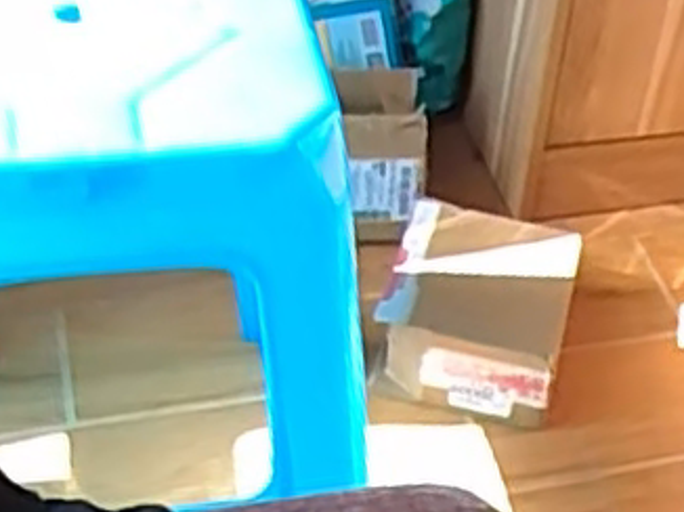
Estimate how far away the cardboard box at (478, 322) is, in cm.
121.8
